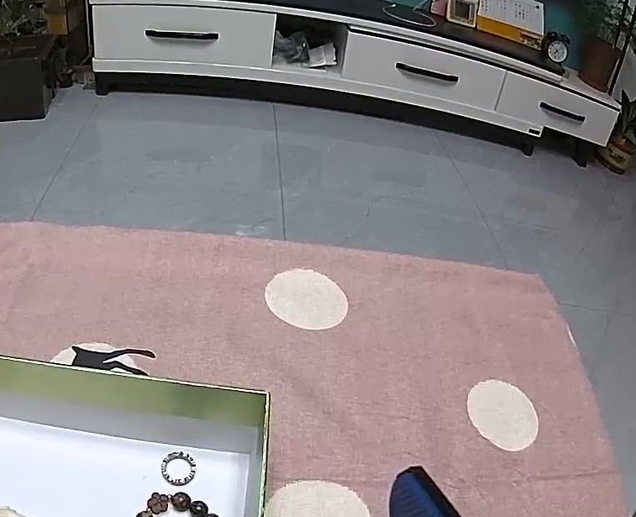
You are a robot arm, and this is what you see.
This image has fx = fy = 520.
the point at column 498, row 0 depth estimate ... 181 centimeters.
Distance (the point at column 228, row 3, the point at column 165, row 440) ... 151 centimeters.
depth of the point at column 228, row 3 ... 149 centimeters.
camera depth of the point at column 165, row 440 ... 30 centimeters.
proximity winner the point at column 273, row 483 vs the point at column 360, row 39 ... The point at column 273, row 483.
